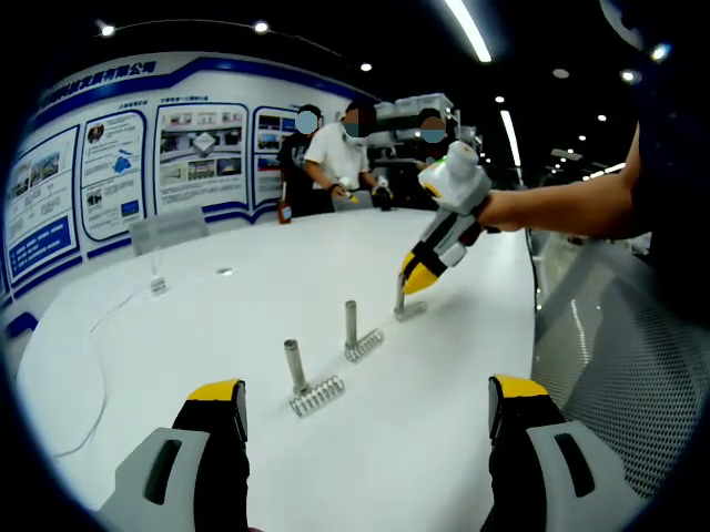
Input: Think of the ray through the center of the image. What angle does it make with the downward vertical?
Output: 70 degrees
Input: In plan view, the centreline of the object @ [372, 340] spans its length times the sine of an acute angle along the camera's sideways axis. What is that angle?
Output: 50 degrees
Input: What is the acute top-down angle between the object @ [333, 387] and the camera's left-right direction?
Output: 41 degrees
